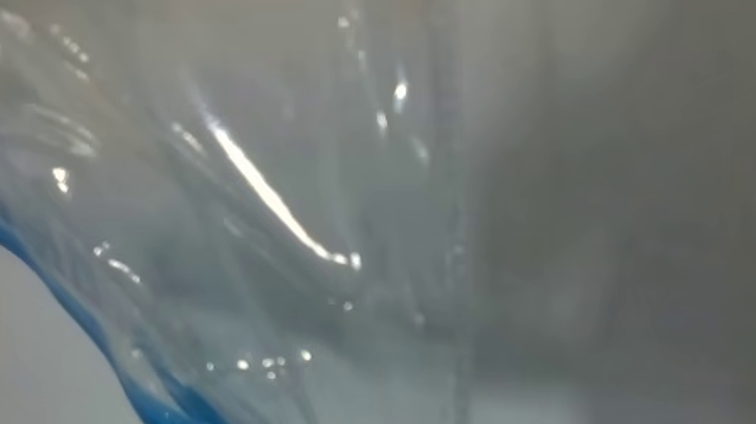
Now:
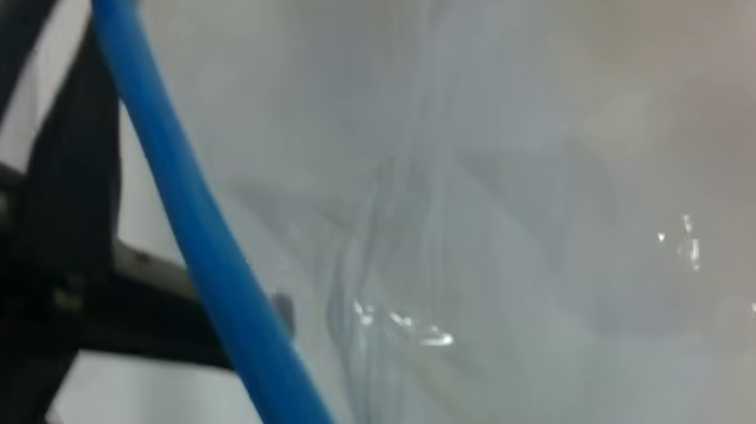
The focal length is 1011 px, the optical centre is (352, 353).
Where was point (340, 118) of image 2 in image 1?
out of view
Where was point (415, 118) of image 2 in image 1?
out of view
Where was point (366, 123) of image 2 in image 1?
out of view
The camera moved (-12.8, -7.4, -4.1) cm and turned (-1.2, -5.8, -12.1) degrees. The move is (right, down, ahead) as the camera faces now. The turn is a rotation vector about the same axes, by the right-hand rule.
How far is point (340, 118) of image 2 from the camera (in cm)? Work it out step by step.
Same point in image 1: out of view, so can't triangulate
Estimated depth ≈ 39.7 cm
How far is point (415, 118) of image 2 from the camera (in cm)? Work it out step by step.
Same point in image 1: out of view, so can't triangulate
Estimated depth ≈ 35.8 cm
